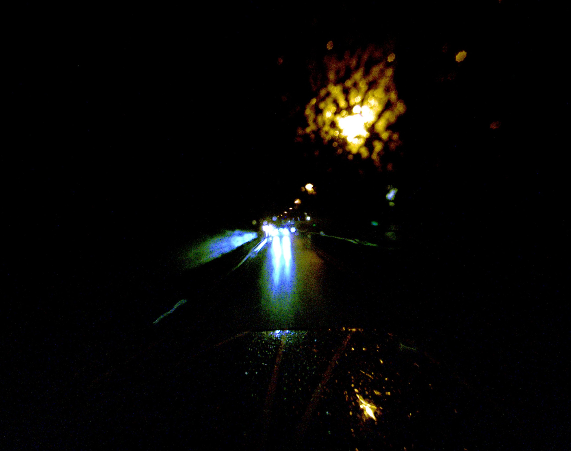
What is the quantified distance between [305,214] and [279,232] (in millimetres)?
20930

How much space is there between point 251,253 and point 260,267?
325cm

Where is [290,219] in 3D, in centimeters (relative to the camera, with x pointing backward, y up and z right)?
(-7709, 301, 139)

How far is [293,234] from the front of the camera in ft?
107

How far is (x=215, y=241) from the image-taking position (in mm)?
9257

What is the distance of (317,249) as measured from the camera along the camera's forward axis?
43.1 ft

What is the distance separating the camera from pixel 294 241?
64.9ft

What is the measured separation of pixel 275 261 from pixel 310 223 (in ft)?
118

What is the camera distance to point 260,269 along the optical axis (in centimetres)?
766

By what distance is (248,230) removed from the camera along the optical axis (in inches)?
736

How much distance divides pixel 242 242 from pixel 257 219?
1170cm

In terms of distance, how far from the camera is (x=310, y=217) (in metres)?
44.3

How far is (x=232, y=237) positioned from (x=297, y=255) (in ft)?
14.1

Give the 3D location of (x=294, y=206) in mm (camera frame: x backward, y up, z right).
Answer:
(-37165, 3973, 1449)

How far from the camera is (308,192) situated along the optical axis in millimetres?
21583

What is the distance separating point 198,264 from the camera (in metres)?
7.07

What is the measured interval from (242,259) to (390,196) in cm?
990

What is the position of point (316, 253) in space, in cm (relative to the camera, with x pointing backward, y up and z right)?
(-1149, -146, 169)
